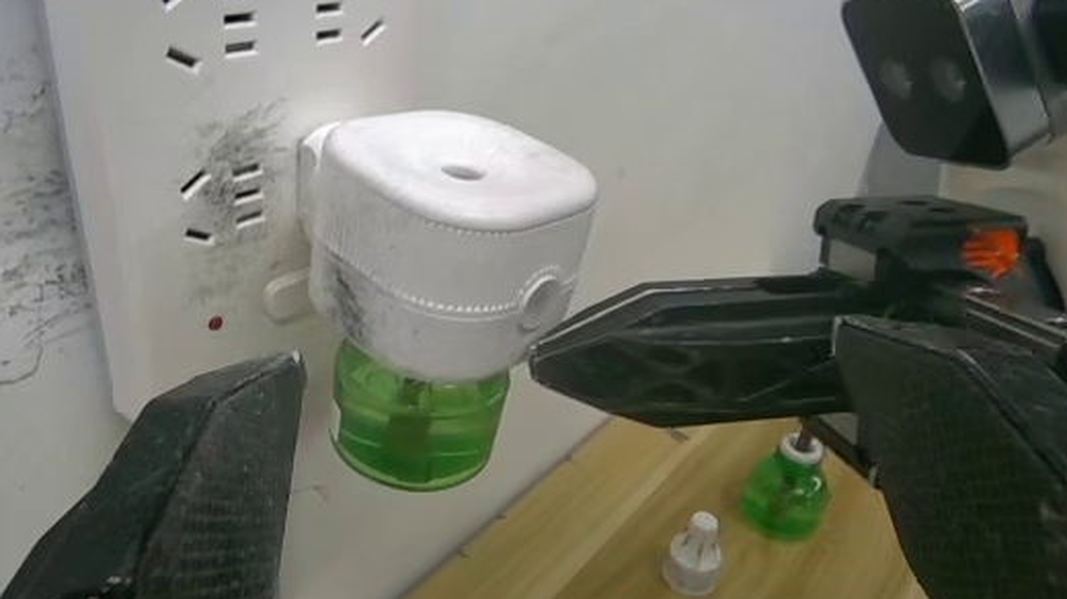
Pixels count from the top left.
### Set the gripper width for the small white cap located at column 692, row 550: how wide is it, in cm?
Around 2.7 cm, I'd say.

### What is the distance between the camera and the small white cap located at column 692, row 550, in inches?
Estimated at 16.1 in.

